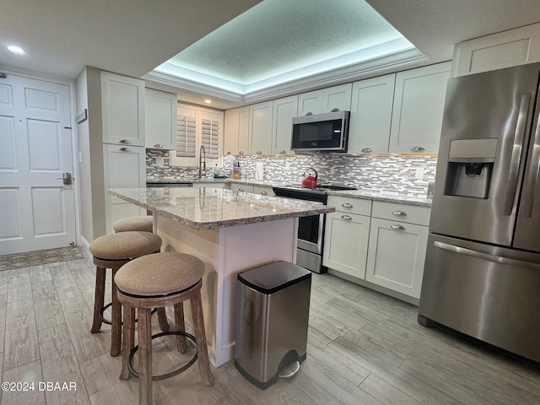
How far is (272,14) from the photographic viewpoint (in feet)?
7.30

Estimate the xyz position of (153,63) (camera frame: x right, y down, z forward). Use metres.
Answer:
(-1.13, -1.35, 2.66)

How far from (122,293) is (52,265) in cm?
247

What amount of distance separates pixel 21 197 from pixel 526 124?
478 centimetres

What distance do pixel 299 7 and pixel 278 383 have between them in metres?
2.57

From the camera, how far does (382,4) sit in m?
1.57

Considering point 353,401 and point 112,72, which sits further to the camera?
point 112,72

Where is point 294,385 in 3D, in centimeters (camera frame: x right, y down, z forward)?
(13, 99, 148)

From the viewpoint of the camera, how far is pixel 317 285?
108 inches

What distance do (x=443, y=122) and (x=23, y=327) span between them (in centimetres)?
327

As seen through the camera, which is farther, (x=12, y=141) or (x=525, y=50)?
(x=12, y=141)

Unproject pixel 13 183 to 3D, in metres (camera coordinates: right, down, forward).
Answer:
(-2.99, -0.22, 3.18)

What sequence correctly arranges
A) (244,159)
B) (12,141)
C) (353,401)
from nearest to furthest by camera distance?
(353,401) → (12,141) → (244,159)

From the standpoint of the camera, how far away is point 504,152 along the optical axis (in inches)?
66.9

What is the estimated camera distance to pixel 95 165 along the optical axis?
2975 mm

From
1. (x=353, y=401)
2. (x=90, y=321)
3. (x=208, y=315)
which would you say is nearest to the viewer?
(x=353, y=401)

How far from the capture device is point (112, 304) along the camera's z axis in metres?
1.59

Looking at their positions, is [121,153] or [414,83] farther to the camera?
[121,153]

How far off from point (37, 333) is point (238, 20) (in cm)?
280

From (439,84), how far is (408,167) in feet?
2.68

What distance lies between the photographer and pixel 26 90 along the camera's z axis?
10.3 ft

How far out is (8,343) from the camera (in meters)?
1.71

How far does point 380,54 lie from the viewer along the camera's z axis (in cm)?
271
